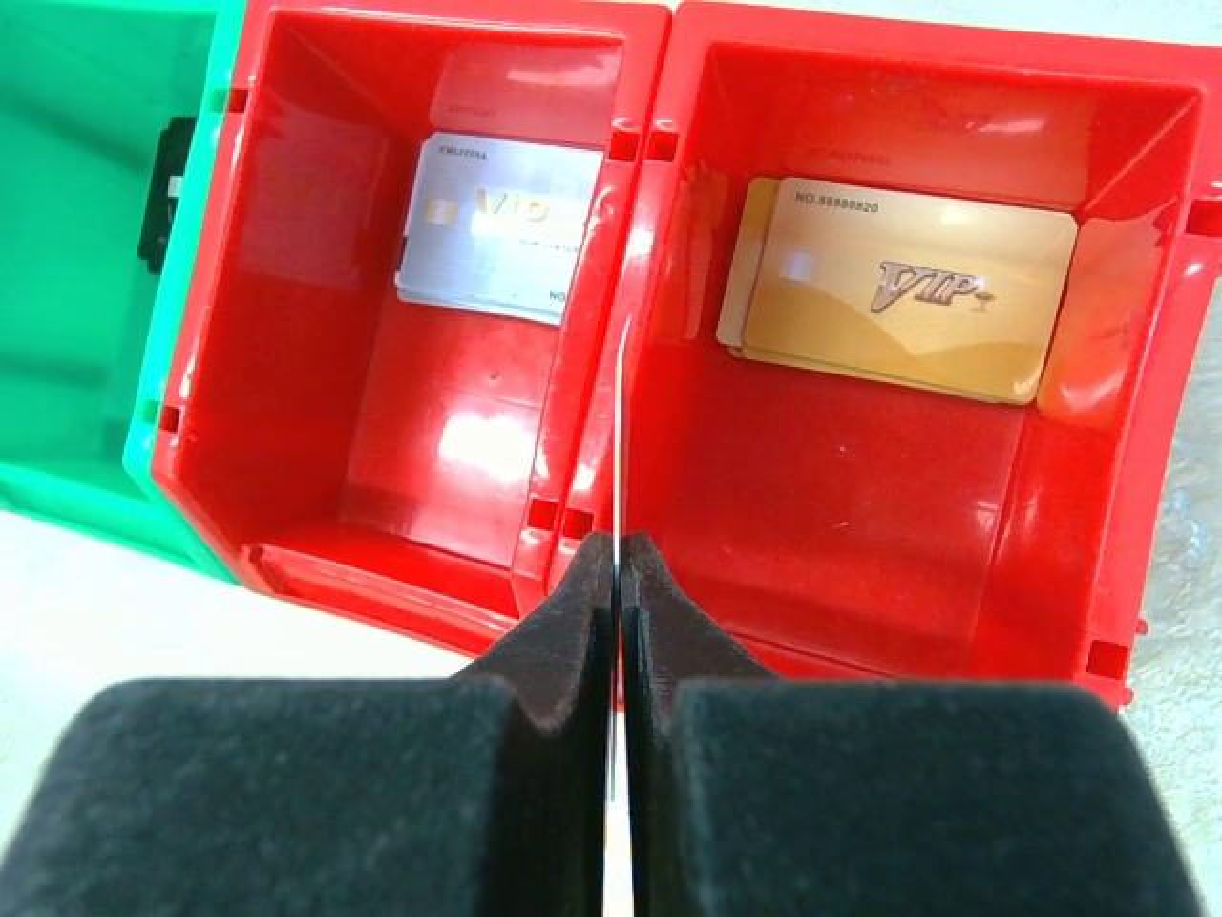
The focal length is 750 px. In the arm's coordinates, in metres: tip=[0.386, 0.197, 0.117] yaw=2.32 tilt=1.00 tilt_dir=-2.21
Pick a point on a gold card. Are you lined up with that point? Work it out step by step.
Gold card: at (923, 291)
Spot straight below the gripper: (700, 540)
Gap right in the picture: about 0.069 m
Gap up in the picture: about 0.073 m
Picture right, in the arm's axes = (cos(yaw), sin(yaw)) = (cos(2.32), sin(2.32)) = (-0.681, 0.732)
Picture up, in the arm's axes = (-sin(yaw), cos(yaw)) = (-0.732, -0.681)
Move = gap right * picture right + gap up * picture up = 0.069 * (-0.681, 0.732) + 0.073 * (-0.732, -0.681) = (-0.100, 0.001) m
Goal = tip + move = (0.386, 0.197) + (-0.100, 0.001) = (0.286, 0.198) m
Length of the move = sqrt((-0.100)^2 + 0.001^2) = 0.100 m
Lined up (within 0.02 m)? 0.100 >= 0.02, so no
